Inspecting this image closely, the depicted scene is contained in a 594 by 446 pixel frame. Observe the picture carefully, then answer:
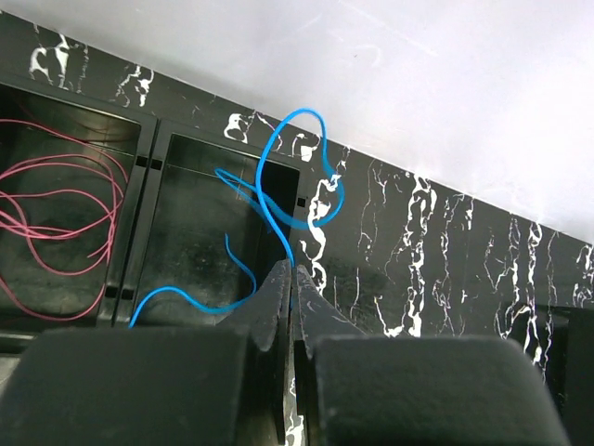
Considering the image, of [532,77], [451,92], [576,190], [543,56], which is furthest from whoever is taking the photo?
[576,190]

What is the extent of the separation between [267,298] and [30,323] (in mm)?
251

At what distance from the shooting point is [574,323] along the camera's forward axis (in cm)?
48.6

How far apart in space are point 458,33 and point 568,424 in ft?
1.708

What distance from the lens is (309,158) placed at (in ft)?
1.270

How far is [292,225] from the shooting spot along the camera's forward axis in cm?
29.1

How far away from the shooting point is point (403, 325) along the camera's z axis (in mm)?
412

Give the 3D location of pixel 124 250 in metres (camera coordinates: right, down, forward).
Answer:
(-0.114, 0.016, 0.236)

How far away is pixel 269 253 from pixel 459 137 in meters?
0.208

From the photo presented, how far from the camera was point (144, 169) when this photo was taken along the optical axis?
0.246 meters

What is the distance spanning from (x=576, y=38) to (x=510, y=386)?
0.818 ft

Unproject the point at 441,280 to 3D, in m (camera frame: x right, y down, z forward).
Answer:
(0.175, 0.066, 0.442)

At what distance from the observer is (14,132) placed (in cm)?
28.0

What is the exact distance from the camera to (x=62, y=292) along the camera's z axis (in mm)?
281

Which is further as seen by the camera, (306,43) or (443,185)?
(443,185)

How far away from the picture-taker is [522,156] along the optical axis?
350 millimetres

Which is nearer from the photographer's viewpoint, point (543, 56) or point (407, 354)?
point (407, 354)

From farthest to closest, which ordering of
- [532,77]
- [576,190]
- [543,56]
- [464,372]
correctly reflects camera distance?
[576,190] → [532,77] → [543,56] → [464,372]

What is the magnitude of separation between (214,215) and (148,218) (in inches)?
3.83

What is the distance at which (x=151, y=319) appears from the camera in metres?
0.305

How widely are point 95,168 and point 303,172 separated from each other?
0.575ft

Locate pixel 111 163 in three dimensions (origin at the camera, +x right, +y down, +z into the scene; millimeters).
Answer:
(-159, -53, 307)

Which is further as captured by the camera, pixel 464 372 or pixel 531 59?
pixel 531 59
